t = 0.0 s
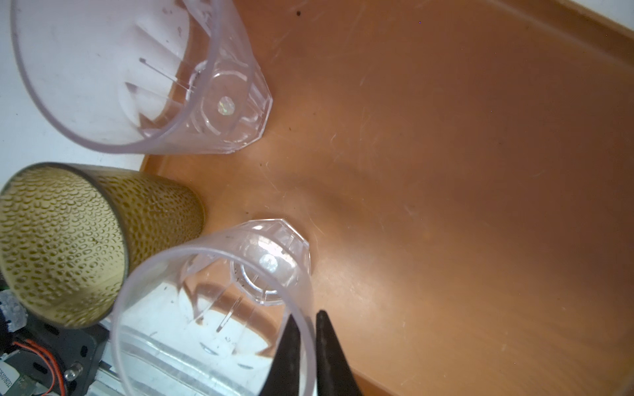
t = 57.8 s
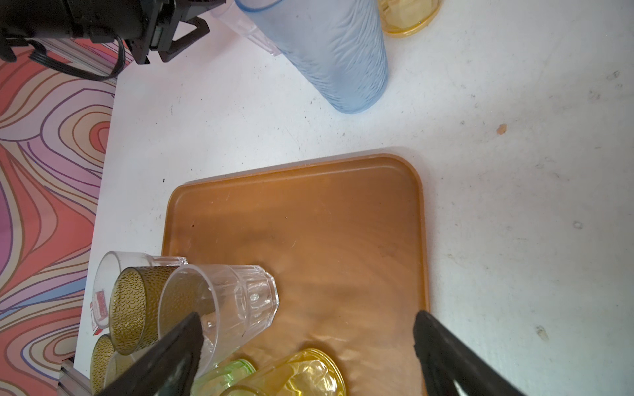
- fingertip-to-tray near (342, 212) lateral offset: 0.04 m to the right
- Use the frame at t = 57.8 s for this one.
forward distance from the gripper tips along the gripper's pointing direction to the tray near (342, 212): 0.13 m
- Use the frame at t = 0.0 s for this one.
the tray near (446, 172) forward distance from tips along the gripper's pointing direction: 0.08 m
